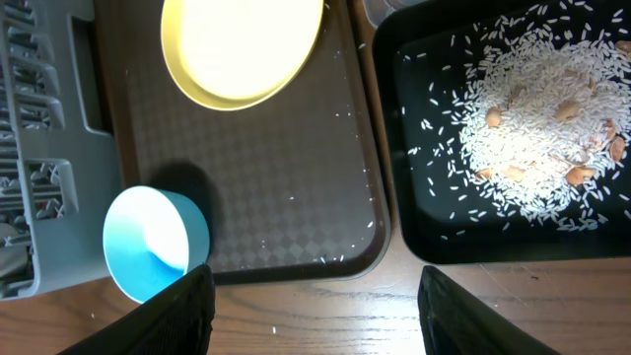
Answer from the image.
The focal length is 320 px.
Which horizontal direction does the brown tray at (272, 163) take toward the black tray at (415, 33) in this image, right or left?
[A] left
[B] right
[B]
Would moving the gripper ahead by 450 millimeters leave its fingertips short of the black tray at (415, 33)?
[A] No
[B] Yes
[A]
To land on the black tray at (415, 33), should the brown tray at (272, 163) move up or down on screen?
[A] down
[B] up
[B]
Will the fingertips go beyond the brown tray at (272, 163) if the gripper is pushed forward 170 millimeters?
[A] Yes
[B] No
[B]
